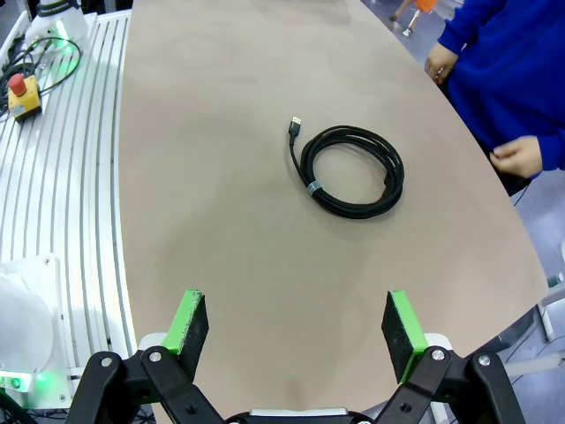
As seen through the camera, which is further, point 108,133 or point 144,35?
point 108,133

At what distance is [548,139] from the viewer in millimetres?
485

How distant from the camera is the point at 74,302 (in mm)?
408

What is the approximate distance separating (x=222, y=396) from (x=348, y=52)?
23.94 inches

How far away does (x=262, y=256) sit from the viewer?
34.4 centimetres

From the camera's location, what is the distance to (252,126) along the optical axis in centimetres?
42.7

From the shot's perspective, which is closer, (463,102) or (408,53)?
(408,53)

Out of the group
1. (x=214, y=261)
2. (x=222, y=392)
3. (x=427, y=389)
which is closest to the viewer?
(x=427, y=389)

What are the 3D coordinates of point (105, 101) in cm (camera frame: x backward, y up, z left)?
(-59.4, 25.8, 39.3)

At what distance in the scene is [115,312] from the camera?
1.376 ft

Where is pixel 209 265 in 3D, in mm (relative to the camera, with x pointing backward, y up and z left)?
(-328, -49, 79)

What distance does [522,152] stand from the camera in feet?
1.663

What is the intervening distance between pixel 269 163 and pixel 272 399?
0.903ft

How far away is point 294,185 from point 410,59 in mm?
462

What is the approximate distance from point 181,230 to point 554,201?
274.6 centimetres

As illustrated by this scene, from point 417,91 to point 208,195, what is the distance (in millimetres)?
447

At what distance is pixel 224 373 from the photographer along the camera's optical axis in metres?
0.281

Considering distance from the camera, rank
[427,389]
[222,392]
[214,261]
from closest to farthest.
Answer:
[427,389] → [222,392] → [214,261]

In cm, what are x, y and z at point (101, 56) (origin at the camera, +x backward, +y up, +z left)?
(-66.3, 42.1, 47.6)

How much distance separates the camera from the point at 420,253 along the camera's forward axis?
381 millimetres

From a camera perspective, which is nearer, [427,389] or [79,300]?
[427,389]

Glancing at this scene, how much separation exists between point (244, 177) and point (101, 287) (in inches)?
11.19

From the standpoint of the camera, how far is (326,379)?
294 millimetres
